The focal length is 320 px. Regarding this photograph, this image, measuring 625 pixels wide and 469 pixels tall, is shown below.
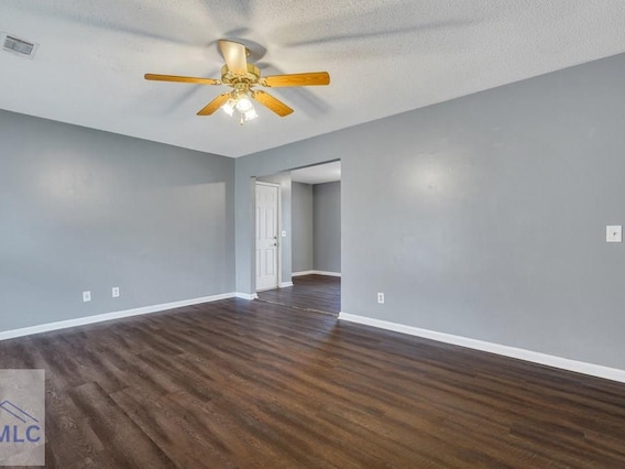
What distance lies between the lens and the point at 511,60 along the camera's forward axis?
2605 mm

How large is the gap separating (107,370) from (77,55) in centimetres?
255

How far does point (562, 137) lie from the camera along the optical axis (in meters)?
2.79

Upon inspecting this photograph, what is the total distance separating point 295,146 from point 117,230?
2799 millimetres

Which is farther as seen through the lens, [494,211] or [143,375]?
[494,211]

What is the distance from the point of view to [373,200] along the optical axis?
13.0ft

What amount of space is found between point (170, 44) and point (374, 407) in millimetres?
2912

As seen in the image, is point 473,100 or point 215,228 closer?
point 473,100

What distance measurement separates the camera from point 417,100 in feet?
11.1

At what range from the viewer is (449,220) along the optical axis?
340 centimetres

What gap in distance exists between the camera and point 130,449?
5.43 ft

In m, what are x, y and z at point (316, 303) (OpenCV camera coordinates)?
(0.05, 1.13, 5.23)

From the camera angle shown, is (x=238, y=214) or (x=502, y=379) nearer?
(x=502, y=379)

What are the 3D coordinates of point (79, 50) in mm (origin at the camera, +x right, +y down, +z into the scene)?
(-1739, -1375, 2274)

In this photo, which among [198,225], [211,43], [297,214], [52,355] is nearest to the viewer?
[211,43]

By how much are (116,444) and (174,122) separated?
338 centimetres

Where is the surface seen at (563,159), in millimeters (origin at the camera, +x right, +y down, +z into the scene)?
(2119, -638, 2787)

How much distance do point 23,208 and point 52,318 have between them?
4.40ft

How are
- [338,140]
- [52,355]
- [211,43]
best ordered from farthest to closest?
1. [338,140]
2. [52,355]
3. [211,43]

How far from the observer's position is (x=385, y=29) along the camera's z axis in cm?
217

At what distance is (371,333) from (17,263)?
162 inches

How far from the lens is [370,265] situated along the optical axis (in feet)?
13.1

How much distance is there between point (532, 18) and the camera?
2103mm
